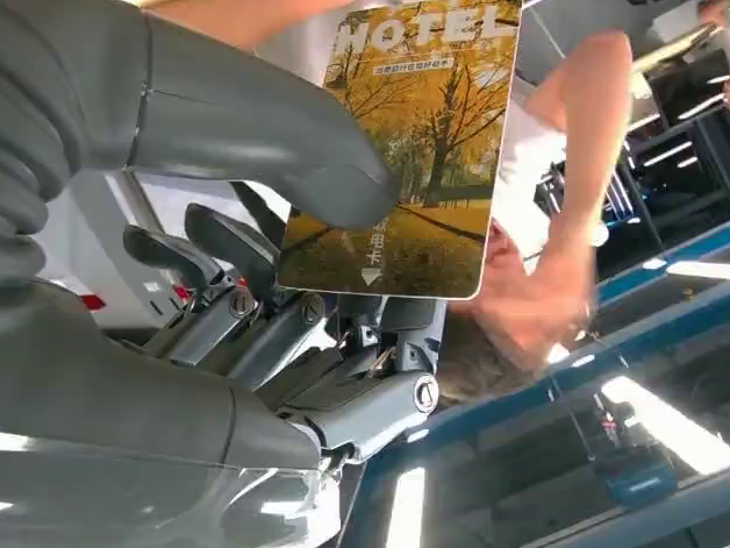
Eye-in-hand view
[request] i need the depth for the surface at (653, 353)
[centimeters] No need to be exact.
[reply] I'd estimate 377 cm.
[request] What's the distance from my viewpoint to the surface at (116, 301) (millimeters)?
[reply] It's roughly 1248 mm from the lens.
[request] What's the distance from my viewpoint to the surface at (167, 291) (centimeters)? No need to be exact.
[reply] Roughly 139 cm.
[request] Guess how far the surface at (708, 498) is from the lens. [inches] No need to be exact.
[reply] It's about 79 in away.
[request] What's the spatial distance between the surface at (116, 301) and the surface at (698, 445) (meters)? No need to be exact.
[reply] It's about 2.50 m.
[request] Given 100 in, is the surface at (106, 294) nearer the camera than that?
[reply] Yes
